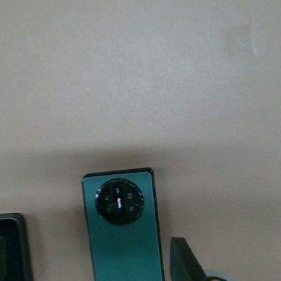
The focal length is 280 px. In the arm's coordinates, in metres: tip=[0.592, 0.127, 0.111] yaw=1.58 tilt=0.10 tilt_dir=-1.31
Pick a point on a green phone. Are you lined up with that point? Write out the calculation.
Green phone: at (124, 236)
Where the gripper would land: (105, 190)
Offset right in the image ≈ 0.018 m
Offset up in the image ≈ -0.047 m
Image right, in the arm's axes = (cos(yaw), sin(yaw)) = (cos(1.58), sin(1.58)) = (-0.009, 1.000)
Image up, in the arm's axes = (-sin(yaw), cos(yaw)) = (-1.000, -0.009)
Move = offset right × image right + offset up × image up = 0.018 × (-0.009, 1.000) + (-0.047) × (-1.000, -0.009) = (0.047, 0.018) m
Goal = tip + move = (0.592, 0.127) + (0.047, 0.018) = (0.639, 0.145) m
Distance to move = √(0.047² + 0.018²) = 0.050 m
Lined up (within 0.02 m)? 0.050 ≥ 0.02, so no
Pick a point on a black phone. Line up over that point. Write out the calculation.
Black phone: at (17, 259)
Where the gripper would land: (105, 190)
Offset right in the image ≈ -0.093 m
Offset up in the image ≈ -0.074 m
Image right, in the arm's axes = (cos(yaw), sin(yaw)) = (cos(1.58), sin(1.58)) = (-0.009, 1.000)
Image up, in the arm's axes = (-sin(yaw), cos(yaw)) = (-1.000, -0.009)
Move = offset right × image right + offset up × image up = -0.093 × (-0.009, 1.000) + (-0.074) × (-1.000, -0.009) = (0.075, -0.092) m
Goal = tip + move = (0.592, 0.127) + (0.075, -0.092) = (0.667, 0.035) m
Distance to move = √(0.075² + (-0.092)²) = 0.119 m
Already lined up (within 0.02 m)? 0.119 ≥ 0.02, so no
